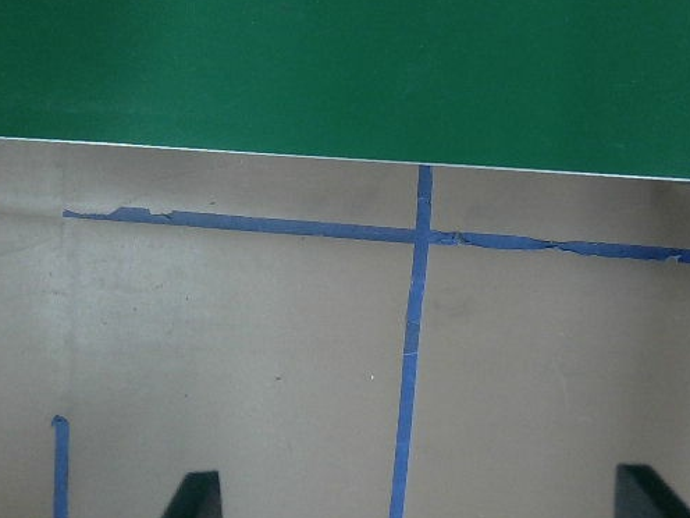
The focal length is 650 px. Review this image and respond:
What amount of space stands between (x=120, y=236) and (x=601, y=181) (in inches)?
13.24

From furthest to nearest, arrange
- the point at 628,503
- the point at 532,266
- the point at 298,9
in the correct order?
the point at 532,266, the point at 298,9, the point at 628,503

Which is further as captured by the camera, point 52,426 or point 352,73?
point 52,426

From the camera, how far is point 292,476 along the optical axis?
47.6 centimetres

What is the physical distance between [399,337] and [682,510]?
13.39 inches

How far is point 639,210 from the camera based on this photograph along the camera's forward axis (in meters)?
0.444

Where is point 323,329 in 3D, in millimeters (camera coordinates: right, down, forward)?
(-15, 50, 461)

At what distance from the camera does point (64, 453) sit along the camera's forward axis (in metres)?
0.478

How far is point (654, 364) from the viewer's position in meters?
0.458

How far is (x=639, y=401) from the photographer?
462mm

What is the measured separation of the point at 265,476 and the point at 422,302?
0.172 meters

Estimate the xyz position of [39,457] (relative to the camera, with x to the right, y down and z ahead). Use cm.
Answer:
(-22.2, 14.4, 47.9)

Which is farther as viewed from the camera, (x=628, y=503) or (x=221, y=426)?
(x=221, y=426)

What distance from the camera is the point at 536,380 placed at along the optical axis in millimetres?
462

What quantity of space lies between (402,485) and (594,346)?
0.171 metres

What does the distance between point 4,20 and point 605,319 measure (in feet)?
1.399

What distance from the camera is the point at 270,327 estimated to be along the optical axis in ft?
1.515

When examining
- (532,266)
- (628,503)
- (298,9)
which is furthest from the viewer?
(532,266)

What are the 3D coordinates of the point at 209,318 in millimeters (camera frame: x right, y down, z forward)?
(-96, 42, 462)

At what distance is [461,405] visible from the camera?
18.34 inches

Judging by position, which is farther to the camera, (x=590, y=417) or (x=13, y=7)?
(x=590, y=417)

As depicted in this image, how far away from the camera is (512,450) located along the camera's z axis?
1.539 ft

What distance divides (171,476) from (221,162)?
0.231 metres
